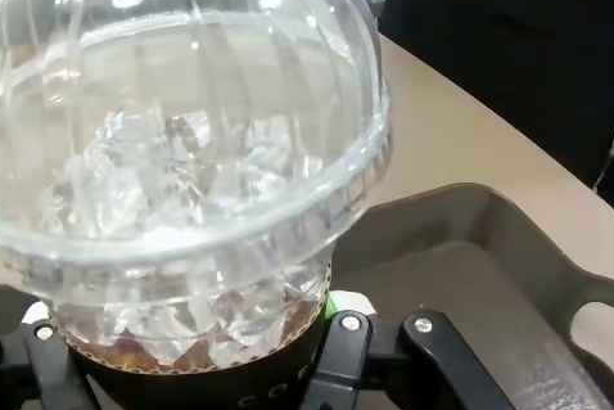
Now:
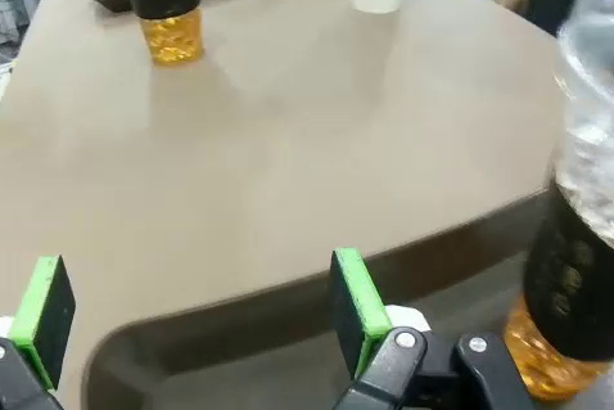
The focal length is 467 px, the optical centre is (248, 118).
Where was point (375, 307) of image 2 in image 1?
on the gripper
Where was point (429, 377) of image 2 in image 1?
on the gripper
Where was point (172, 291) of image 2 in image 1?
out of view
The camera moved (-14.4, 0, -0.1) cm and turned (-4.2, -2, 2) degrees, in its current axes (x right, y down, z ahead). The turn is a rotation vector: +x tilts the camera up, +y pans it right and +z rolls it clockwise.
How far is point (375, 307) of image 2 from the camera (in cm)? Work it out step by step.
Match in image 1: it moves with the camera, so can't triangulate
Estimated depth ≈ 9.7 cm
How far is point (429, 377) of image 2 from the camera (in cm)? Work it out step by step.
Match in image 1: it moves with the camera, so can't triangulate
Estimated depth ≈ 8.0 cm
